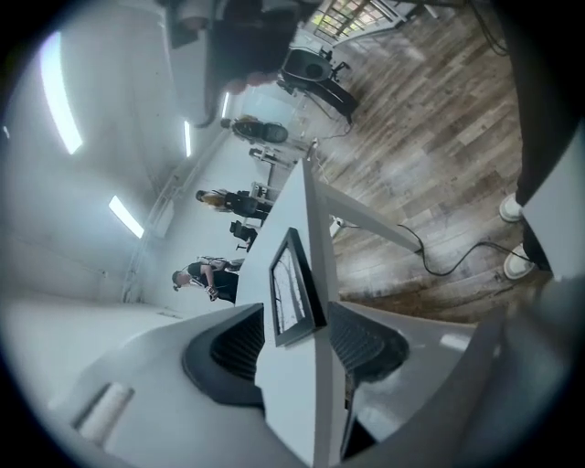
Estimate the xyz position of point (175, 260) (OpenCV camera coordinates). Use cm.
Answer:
(-304.8, 68.1, 284.8)

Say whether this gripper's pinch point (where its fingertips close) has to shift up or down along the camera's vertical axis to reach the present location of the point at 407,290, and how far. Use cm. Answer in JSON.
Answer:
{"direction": "down", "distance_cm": 23.5}

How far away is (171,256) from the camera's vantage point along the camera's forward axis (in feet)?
9.315

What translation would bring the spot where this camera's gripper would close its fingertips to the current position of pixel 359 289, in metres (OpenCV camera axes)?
(0.431, 0.315, 0.727)

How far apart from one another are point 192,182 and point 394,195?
17.568ft

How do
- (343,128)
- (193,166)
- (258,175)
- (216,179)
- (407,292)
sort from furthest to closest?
(258,175), (216,179), (193,166), (343,128), (407,292)

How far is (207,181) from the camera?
4142 millimetres

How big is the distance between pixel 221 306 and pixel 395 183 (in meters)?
3.917

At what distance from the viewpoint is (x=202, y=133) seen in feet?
13.541

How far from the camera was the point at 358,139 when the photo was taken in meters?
1.188

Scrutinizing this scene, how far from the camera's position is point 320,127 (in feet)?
6.896

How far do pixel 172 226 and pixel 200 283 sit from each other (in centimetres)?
297.4

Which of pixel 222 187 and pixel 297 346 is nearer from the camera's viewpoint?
pixel 297 346

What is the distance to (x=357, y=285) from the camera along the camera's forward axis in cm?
86.1

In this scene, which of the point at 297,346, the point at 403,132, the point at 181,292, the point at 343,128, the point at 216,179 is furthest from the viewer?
the point at 216,179

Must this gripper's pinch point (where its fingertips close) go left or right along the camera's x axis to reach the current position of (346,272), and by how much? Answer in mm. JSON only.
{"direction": "right", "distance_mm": 388}

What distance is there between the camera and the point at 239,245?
341.5 cm

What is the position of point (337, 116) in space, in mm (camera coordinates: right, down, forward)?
(657, -1785, 1653)

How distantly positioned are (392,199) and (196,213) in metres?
4.576

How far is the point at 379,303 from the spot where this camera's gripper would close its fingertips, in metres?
0.833

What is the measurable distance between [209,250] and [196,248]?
384mm

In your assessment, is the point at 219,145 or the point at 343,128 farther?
the point at 219,145

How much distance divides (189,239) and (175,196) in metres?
1.255

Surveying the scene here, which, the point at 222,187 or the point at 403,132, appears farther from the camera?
the point at 222,187

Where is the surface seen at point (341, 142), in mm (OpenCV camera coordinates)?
(581, -1139, 1462)

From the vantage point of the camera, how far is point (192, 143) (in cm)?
375.8

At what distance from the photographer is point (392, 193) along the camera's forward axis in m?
0.794
